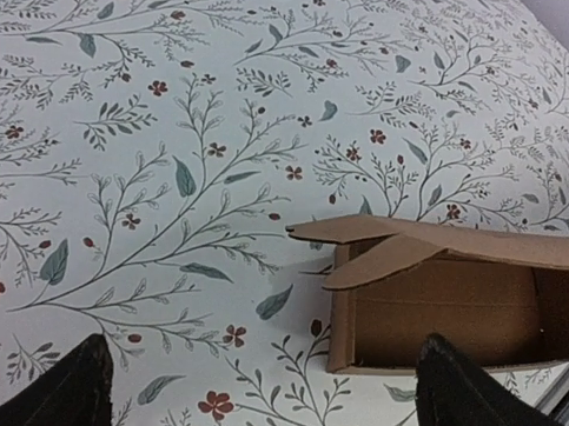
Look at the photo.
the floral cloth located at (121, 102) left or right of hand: left
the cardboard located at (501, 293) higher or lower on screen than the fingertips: higher
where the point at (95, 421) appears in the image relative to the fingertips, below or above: below
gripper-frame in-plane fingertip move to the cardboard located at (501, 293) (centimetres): right by 19.3; down by 13.2
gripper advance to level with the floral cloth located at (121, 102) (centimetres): 24.3
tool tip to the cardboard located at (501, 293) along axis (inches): 5.6
